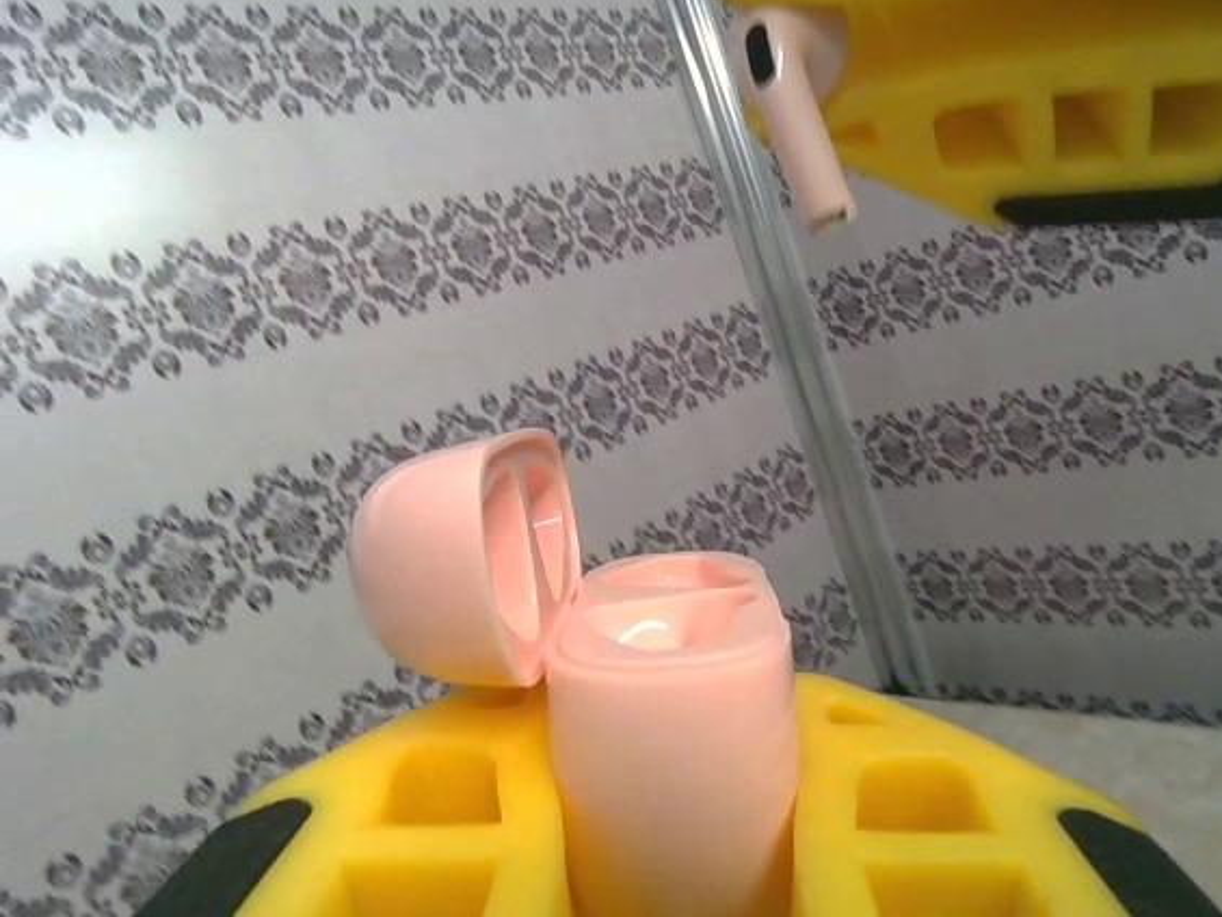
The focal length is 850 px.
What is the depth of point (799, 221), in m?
0.75
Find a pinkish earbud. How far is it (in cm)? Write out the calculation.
Position in the image: (786, 50)
Edge pixels: (787, 6), (797, 205)
Apparent span = sqrt((797 - 787)^2 + (205 - 6)^2) = 199 px
Actual span: about 2.2 cm
Depth = focal length * actual span / apparent span = 850 * 2.2 / 199 = 9.4 cm
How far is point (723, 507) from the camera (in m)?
0.71
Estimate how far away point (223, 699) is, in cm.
44.4
